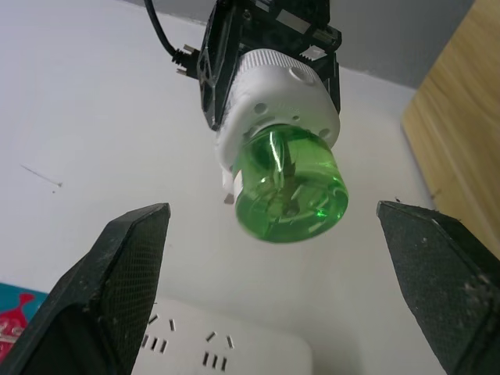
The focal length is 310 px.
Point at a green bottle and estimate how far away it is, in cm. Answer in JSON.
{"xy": [291, 191], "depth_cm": 12.6}
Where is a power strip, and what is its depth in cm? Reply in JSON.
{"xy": [188, 340], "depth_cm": 21.2}
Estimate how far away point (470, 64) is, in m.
0.417
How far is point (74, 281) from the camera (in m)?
0.061
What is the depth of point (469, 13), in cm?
44.4
